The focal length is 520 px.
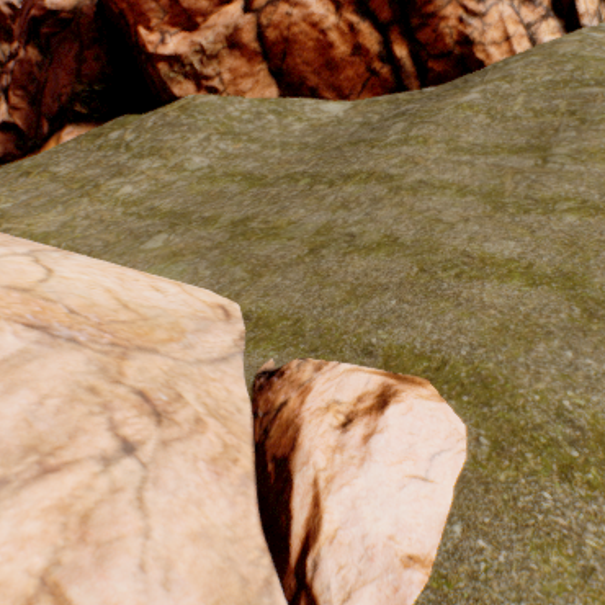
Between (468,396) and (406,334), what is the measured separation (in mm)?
1730

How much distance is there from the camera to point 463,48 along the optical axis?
23.6 metres

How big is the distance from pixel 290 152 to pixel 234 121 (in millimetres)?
5439

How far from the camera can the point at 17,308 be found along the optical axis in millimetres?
7849

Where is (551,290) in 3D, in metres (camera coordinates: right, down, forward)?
(4.09, -0.20, 8.11)

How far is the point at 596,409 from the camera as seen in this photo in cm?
595

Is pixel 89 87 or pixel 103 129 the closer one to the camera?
pixel 103 129

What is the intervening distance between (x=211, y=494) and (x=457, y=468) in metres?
2.63

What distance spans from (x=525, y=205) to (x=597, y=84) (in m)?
10.1

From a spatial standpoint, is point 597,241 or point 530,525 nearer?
point 530,525

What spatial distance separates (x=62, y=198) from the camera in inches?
798

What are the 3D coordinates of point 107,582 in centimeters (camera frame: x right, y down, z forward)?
(-152, 221, 486)

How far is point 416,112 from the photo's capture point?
1982 centimetres

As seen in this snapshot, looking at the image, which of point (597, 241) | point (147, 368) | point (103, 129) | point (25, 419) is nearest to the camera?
point (25, 419)

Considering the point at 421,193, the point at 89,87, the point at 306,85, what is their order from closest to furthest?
1. the point at 421,193
2. the point at 306,85
3. the point at 89,87

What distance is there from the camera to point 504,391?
21.2ft

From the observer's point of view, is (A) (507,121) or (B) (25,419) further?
(A) (507,121)

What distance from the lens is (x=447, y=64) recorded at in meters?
24.1

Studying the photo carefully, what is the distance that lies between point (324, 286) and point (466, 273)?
272 cm

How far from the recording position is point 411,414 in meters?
6.29

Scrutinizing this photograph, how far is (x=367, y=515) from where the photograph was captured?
5264 millimetres

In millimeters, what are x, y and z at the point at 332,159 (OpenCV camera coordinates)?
(1058, -4890, 17327)

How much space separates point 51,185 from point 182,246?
10.6 meters
